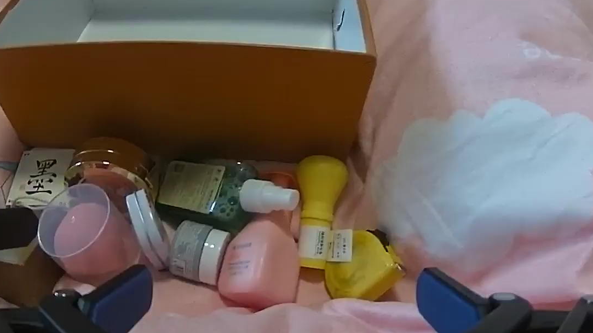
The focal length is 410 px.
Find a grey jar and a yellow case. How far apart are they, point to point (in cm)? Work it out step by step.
Grey jar: pixel (199, 251), depth ~ 26.6 cm
Yellow case: pixel (356, 269), depth ~ 27.1 cm
Gap across the image ~ 10.6 cm
Depth gap = 27.1 - 26.6 = 0.5 cm
Straight-line distance = sqrt(gap across the image**2 + depth gap**2) = sqrt(10.6**2 + 0.5**2) = 10.6 cm
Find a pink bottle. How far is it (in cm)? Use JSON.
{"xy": [259, 269], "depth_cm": 25.5}
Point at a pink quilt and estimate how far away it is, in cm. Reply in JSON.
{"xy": [510, 132], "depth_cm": 23.0}
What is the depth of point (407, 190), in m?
0.272
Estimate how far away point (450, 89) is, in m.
0.262
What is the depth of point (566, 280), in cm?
18.5
